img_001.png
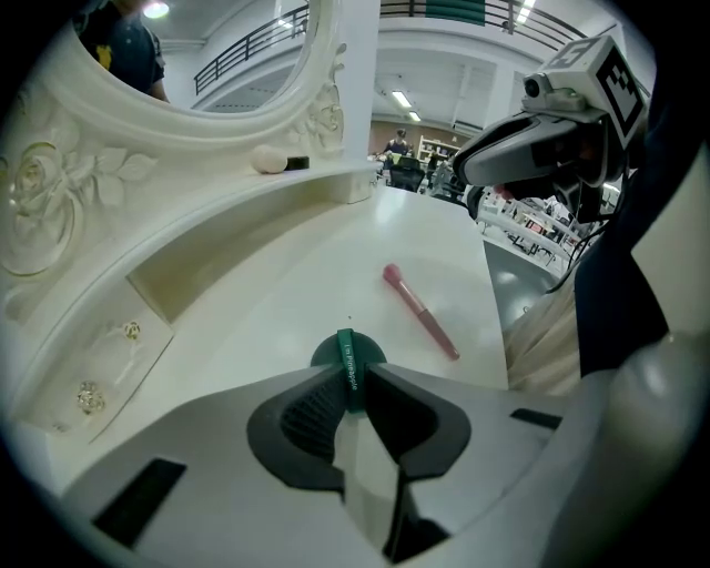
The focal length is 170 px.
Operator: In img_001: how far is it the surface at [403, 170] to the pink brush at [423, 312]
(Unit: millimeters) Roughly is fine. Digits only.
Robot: 2746
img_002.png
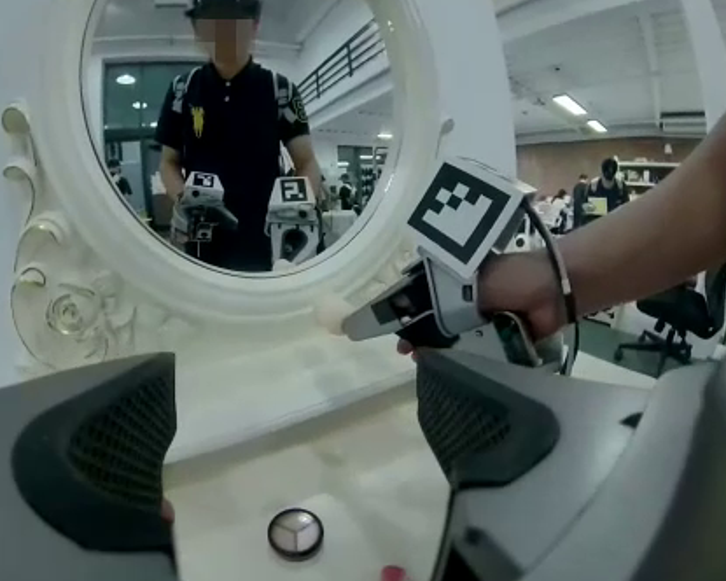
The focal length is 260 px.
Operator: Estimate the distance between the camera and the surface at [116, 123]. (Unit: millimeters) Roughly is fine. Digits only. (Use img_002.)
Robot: 2375
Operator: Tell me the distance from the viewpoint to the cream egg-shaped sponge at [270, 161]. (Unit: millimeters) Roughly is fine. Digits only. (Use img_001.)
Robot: 179
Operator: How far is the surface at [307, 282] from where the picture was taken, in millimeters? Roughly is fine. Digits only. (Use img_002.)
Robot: 332
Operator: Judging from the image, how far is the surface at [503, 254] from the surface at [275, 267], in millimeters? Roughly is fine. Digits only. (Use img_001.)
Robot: 3175
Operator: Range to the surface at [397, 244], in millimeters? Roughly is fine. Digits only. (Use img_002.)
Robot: 397
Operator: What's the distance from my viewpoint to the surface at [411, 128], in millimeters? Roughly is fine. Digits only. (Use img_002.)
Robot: 385
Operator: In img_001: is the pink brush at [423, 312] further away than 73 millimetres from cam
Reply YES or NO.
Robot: YES.
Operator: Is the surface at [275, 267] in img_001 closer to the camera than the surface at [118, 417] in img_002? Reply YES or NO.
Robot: NO.
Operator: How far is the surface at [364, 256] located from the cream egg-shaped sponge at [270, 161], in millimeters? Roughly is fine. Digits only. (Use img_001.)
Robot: 179
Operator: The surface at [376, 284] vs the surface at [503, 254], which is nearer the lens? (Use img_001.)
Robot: surface at [376, 284]
